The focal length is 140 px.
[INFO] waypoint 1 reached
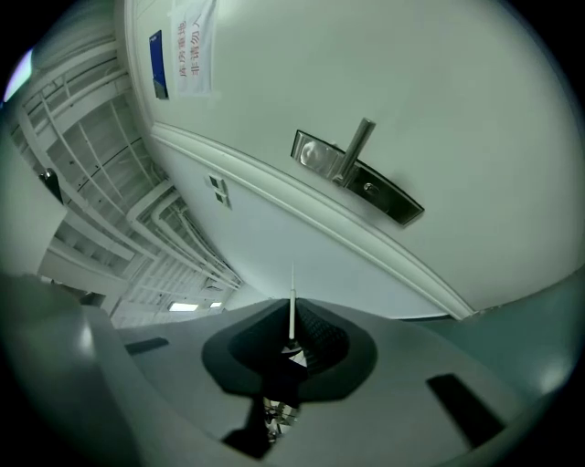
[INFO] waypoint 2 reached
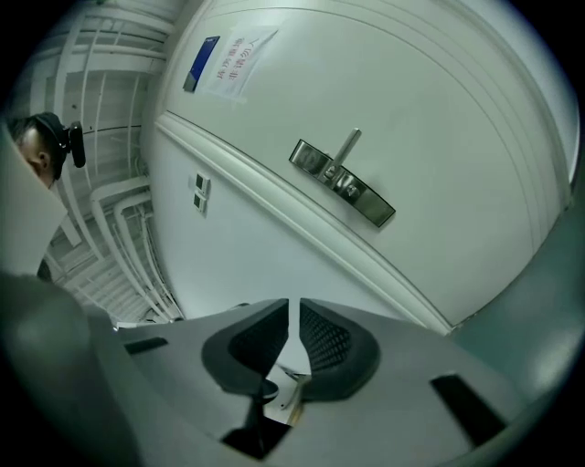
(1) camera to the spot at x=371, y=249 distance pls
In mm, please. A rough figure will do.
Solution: Approximately 410 millimetres.
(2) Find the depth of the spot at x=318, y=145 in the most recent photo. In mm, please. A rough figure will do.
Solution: Approximately 332 millimetres.
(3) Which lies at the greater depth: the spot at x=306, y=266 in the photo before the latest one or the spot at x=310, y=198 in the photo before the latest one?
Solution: The spot at x=306, y=266 in the photo before the latest one.
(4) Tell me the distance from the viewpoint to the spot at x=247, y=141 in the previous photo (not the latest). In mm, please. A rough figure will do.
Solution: Approximately 331 millimetres.
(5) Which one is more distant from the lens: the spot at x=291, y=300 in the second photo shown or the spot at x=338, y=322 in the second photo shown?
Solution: The spot at x=291, y=300 in the second photo shown.
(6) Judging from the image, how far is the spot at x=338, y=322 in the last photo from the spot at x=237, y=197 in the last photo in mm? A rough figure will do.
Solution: Approximately 524 millimetres.
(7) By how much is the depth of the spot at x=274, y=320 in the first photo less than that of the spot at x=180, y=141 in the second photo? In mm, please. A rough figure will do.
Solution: 372 millimetres.
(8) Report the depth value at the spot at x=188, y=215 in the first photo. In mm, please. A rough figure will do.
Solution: Approximately 1402 millimetres.
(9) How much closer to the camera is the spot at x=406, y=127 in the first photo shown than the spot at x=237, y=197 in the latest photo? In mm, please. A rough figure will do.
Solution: 338 millimetres.
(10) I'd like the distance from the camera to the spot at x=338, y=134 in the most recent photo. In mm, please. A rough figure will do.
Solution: Approximately 303 millimetres.
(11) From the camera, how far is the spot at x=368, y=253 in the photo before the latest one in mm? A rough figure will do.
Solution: Approximately 415 millimetres.
